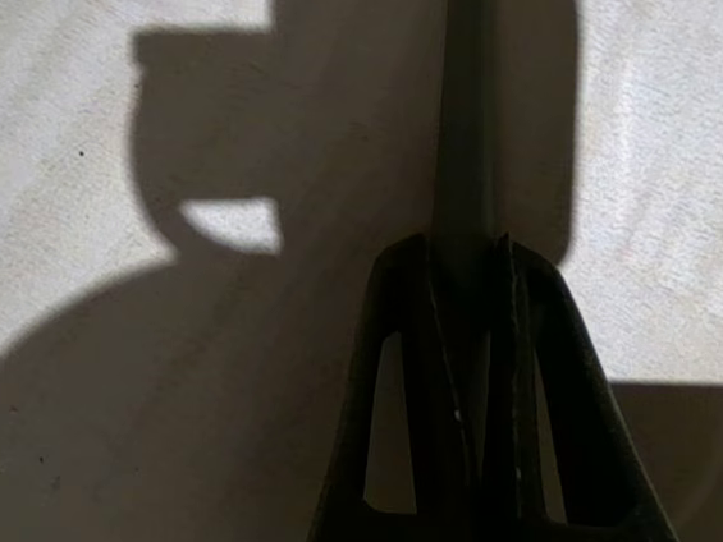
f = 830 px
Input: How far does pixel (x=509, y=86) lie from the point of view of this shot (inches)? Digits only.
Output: 4.7
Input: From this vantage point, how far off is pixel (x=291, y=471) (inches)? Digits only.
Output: 5.2
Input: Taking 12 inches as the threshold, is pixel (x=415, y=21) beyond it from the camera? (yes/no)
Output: No.
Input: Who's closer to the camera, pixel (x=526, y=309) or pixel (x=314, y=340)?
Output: pixel (x=526, y=309)
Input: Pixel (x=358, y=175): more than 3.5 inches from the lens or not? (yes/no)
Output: Yes.
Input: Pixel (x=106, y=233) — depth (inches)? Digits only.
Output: 4.9
